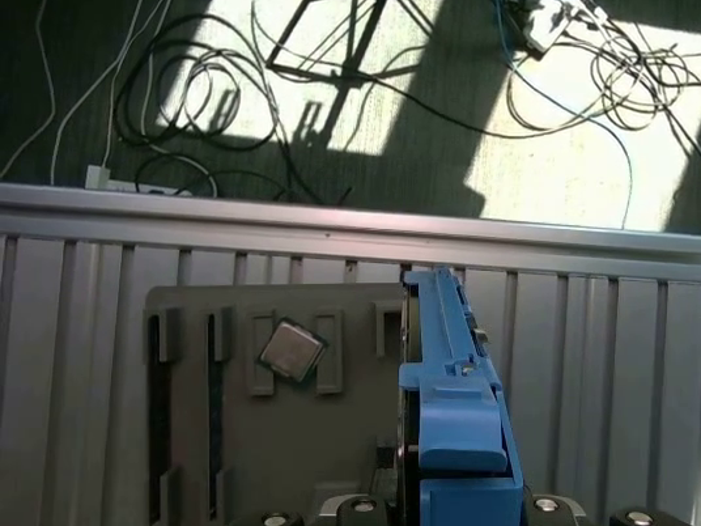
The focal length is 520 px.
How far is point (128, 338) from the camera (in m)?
0.36
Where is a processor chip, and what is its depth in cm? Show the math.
Position in the image: (292, 352)
Edges: (271, 338), (315, 364)
Apparent size = sqrt((315 - 271)^2 + (364 - 338)^2) = 51 px
Real size ≈ 3.5 cm
Distance from the camera = focal length * real size / apparent size = 520 * 3.5 / 51 = 35.7 cm
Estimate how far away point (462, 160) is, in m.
1.23
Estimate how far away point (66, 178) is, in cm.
116.1
